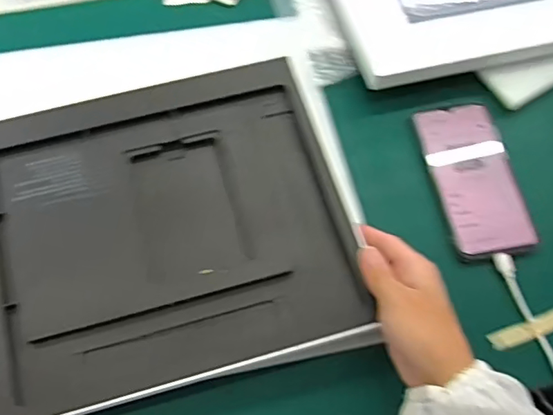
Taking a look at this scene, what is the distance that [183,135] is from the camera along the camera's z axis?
1.469 ft

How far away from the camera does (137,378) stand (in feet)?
1.23

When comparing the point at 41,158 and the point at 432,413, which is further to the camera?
the point at 41,158

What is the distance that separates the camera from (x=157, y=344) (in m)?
0.39

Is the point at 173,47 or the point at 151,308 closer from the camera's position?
the point at 151,308

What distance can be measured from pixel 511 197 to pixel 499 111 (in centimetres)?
10.1

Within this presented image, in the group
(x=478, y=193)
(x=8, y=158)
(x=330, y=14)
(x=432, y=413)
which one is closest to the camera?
(x=432, y=413)

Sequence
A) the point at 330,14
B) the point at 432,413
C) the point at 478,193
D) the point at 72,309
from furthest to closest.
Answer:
the point at 330,14 > the point at 478,193 > the point at 72,309 > the point at 432,413

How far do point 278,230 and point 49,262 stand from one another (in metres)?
0.18

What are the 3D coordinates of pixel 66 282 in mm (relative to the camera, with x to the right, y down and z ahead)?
(-157, 56, 393)

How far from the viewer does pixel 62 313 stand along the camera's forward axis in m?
0.39

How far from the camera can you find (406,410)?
360 millimetres

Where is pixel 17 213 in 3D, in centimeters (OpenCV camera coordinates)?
(-20.2, 0.5, 41.2)

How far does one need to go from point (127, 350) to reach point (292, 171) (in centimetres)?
19.1

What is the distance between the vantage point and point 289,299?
402mm

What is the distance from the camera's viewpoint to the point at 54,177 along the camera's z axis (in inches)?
16.81

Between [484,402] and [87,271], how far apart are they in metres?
0.28

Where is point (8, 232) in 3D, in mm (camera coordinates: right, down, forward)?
(-206, 20, 405)

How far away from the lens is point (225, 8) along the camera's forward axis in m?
0.55

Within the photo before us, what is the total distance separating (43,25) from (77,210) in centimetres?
22.1

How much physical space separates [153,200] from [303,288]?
5.39 inches

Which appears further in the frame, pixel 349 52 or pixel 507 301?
pixel 349 52

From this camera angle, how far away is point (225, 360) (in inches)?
15.17
